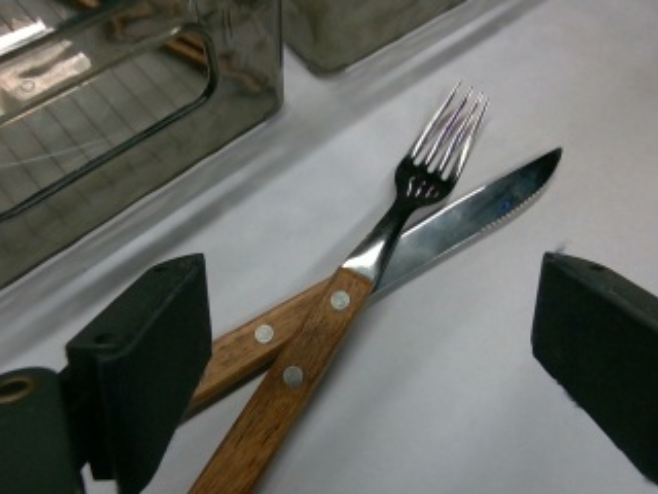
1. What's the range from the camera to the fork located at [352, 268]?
roughly 15 centimetres
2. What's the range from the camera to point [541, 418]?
roughly 15 centimetres
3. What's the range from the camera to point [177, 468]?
roughly 14 centimetres
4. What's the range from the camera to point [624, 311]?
roughly 7 centimetres
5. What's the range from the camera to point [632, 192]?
roughly 19 centimetres
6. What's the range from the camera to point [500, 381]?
roughly 15 centimetres
